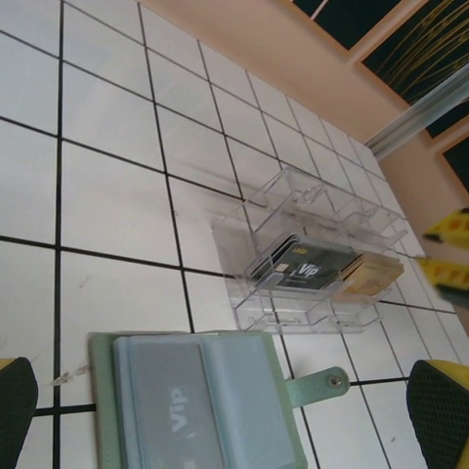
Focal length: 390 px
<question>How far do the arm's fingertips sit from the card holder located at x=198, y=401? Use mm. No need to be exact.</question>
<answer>The gap is 171 millimetres.</answer>
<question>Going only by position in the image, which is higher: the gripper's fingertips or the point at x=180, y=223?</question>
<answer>The point at x=180, y=223 is higher in the image.</answer>
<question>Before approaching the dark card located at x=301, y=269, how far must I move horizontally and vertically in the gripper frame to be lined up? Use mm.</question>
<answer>To line the gripper up with the dark card located at x=301, y=269 in its own frame, it should move 69 millimetres to the right and 97 millimetres down.</answer>
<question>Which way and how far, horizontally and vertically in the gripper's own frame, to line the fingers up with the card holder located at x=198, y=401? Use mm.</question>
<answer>It's 13 millimetres to the left and 133 millimetres down in the gripper's frame.</answer>
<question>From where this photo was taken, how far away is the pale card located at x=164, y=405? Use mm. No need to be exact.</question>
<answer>I'd say 231 millimetres.</answer>
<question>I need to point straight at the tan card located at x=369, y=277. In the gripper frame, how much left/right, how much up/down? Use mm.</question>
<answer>The alignment correction needed for the tan card located at x=369, y=277 in the gripper's frame is 150 millimetres to the right and 134 millimetres down.</answer>
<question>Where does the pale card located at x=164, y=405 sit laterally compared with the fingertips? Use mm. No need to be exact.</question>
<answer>Around 33 millimetres to the left.</answer>
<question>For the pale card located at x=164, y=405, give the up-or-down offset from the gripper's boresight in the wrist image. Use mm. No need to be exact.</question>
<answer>122 millimetres down relative to the gripper axis.</answer>
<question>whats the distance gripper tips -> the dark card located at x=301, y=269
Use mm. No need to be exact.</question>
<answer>I estimate 243 millimetres.</answer>
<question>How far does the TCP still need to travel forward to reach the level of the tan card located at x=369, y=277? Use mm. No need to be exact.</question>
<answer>Approximately 258 millimetres.</answer>
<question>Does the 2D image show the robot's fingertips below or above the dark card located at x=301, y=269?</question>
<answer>In the 2D image, the robot's fingertips are below the dark card located at x=301, y=269.</answer>
